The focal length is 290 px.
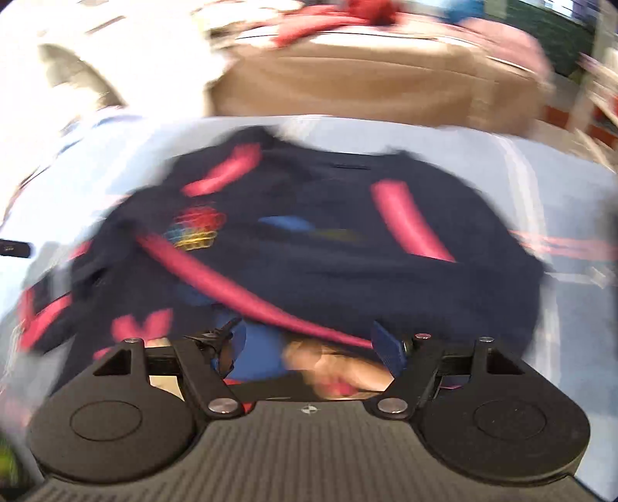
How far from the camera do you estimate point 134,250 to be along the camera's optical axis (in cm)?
28.8

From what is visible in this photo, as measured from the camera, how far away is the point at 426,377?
0.068m

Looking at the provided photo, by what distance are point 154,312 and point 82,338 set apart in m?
0.113

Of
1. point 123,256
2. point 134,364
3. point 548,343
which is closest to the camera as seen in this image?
point 134,364

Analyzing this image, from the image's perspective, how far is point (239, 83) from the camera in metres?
0.928

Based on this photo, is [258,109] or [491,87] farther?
[258,109]

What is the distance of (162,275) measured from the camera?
0.895ft

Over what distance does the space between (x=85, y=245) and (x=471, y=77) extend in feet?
3.380

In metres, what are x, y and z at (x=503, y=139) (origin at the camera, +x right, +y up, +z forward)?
(0.277, 0.167, 0.323)

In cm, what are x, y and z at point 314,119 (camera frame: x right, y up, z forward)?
(0.5, 17.9, 34.9)

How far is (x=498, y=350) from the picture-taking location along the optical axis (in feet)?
0.245

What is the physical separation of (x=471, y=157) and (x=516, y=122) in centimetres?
76.3

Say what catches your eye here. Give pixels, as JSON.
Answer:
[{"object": "navy cartoon-print sweatshirt", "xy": [309, 239]}]

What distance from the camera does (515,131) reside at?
76.7cm

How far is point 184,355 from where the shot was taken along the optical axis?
78mm

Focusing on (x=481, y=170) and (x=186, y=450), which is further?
(x=481, y=170)

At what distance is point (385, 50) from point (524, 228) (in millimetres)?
754

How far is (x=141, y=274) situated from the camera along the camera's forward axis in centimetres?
27.6
